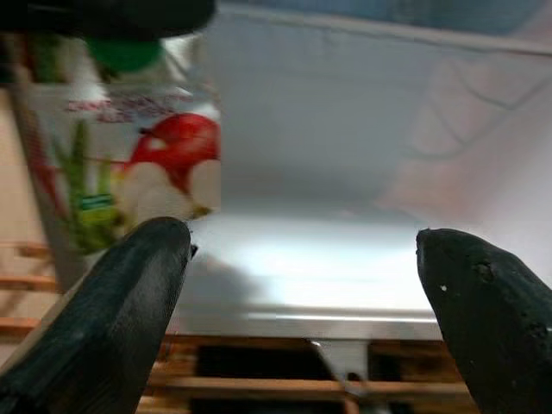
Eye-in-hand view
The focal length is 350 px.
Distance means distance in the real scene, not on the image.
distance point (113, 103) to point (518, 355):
0.15 m
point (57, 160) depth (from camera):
0.14 m
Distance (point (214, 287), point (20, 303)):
0.16 m
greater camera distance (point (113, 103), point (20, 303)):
Point (20, 303)
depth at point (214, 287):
0.26 m
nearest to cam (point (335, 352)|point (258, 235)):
Point (335, 352)
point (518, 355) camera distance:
0.06 m
